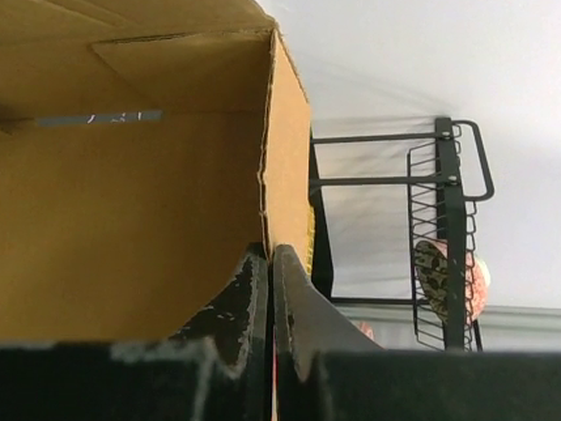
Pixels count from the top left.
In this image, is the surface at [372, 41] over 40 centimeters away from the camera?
Yes
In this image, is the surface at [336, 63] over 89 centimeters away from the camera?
No
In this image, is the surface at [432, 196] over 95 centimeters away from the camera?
No
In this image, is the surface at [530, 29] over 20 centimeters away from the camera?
Yes
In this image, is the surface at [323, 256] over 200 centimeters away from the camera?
No
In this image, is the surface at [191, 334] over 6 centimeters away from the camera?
Yes
